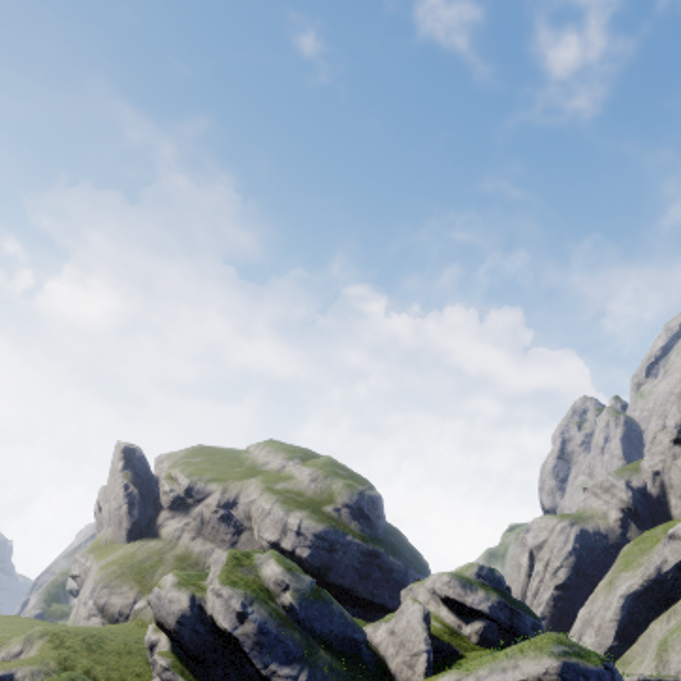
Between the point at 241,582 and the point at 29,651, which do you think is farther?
the point at 29,651

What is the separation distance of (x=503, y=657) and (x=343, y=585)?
2855 centimetres

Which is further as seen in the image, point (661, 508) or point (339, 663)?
point (661, 508)

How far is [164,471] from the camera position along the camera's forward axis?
79.4m

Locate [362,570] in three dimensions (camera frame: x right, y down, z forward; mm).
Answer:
(2379, 23001, 62067)

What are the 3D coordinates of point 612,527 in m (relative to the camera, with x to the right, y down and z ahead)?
(33.77, 23.12, 74.57)

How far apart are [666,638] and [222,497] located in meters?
45.4

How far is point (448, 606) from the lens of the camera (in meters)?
44.6

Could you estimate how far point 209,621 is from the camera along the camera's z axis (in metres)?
38.9

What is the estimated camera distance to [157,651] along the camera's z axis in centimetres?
4043

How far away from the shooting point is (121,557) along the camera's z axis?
221 feet

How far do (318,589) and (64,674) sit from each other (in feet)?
51.7

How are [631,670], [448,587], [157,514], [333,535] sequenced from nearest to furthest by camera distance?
[448,587]
[631,670]
[333,535]
[157,514]

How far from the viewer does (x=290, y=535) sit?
61.9 m

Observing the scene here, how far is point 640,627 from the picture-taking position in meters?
62.7

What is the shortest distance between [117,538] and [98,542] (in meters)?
4.13

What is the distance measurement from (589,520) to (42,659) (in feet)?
197

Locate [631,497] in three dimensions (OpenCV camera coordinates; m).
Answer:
(36.84, 19.83, 75.73)

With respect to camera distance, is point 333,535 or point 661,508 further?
point 661,508

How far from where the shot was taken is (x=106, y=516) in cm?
7703

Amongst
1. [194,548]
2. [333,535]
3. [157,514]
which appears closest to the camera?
[333,535]

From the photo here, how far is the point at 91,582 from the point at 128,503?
32.4ft

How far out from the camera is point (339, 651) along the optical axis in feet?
124
